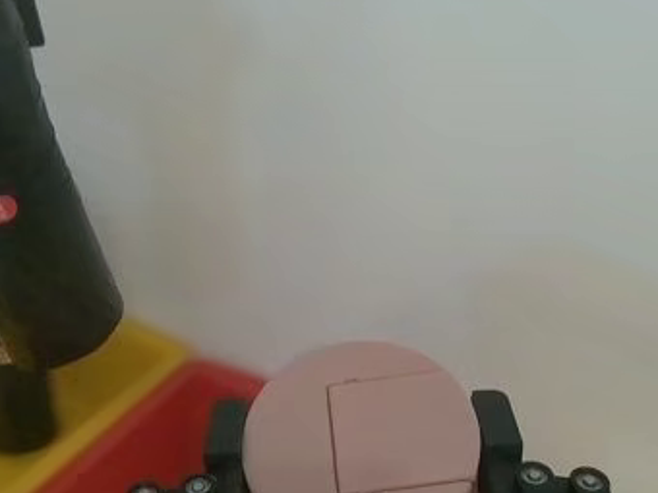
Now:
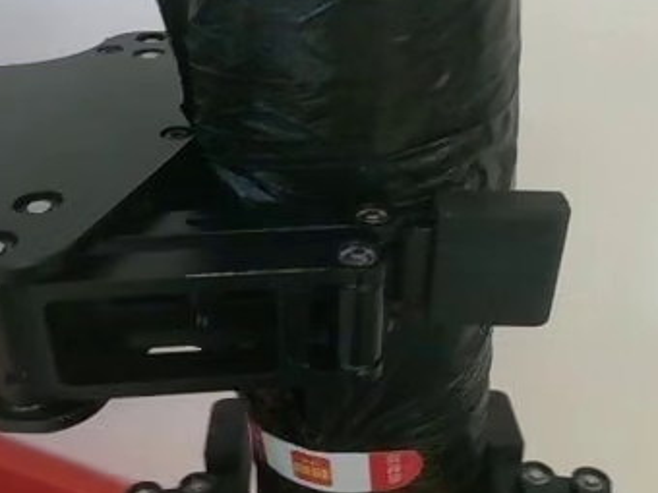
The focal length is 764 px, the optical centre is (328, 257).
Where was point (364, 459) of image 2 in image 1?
moved
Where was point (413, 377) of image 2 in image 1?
on the gripper
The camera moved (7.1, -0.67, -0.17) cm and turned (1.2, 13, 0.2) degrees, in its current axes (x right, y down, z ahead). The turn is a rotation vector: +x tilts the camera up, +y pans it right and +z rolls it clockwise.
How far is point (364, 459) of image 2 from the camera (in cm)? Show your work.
Match in image 1: it moved, so can't triangulate
Estimated depth ≈ 13.5 cm
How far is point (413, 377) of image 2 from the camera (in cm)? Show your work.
Match in image 1: it moves with the camera, so can't triangulate
Estimated depth ≈ 12.6 cm
